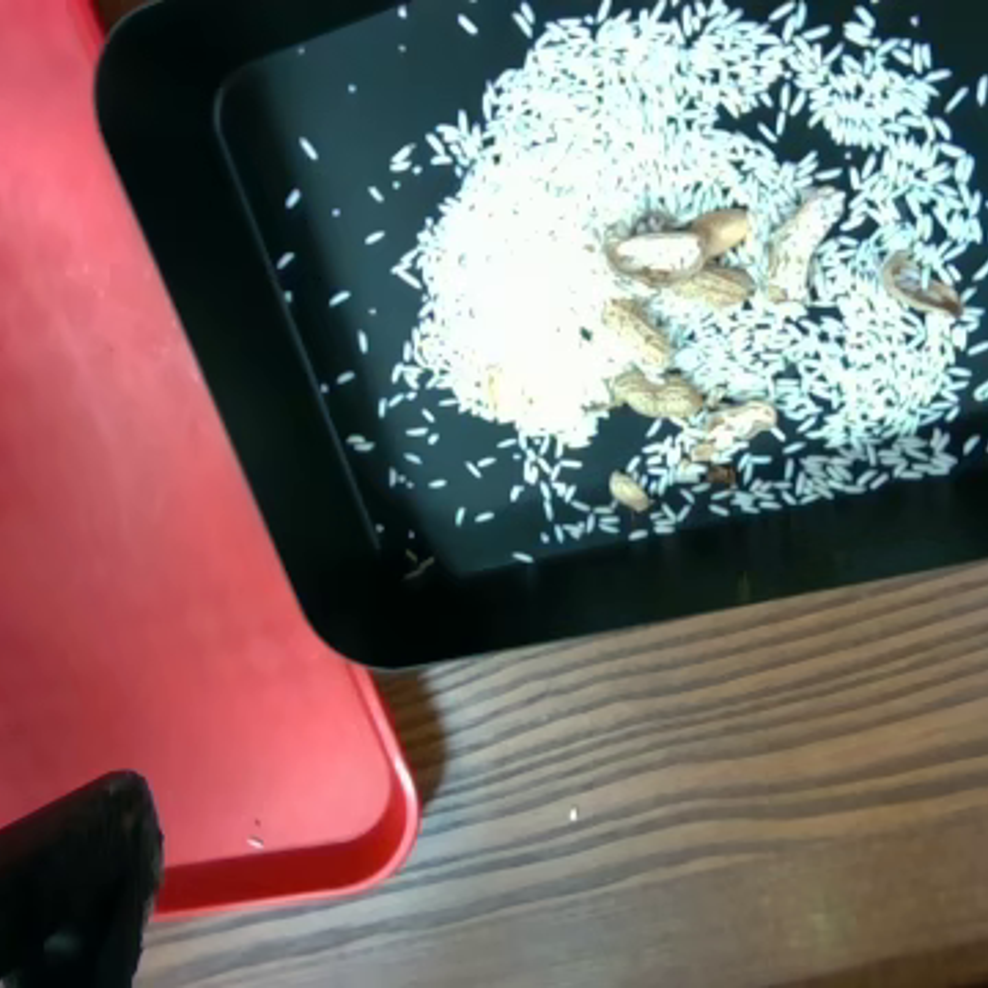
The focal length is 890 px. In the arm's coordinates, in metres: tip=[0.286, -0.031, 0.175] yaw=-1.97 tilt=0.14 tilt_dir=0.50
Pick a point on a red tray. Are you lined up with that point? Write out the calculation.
Red tray: pixel (9, 627)
Spot straight below the gripper: (655, 415)
Gap right in the picture ≈ -0.238 m
Gap up in the picture ≈ -0.094 m
Picture right, in the arm's axes = (cos(yaw), sin(yaw)) = (cos(-1.97), sin(-1.97)) = (-0.389, -0.921)
Picture up, in the arm's axes = (-sin(yaw), cos(yaw)) = (0.921, -0.389)
Move = gap right × picture right + gap up × picture up = -0.238 × (-0.389, -0.921) + (-0.094) × (0.921, -0.389) = (0.006, 0.256) m
New position = tip + move = (0.286, -0.031) + (0.006, 0.256) = (0.292, 0.225) m
Distance to move = √(0.006² + 0.256²) = 0.256 m
Lined up (within 0.02 m)? 0.256 ≥ 0.02, so no
